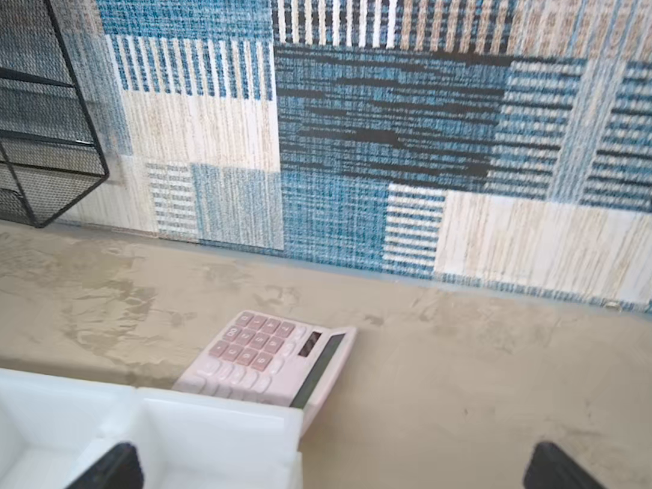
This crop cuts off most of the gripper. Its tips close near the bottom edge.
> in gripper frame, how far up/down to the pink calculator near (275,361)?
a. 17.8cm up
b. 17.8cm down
b
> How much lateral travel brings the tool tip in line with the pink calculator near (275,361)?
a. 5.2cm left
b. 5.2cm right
a
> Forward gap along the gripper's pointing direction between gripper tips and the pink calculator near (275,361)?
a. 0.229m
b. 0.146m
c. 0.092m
a
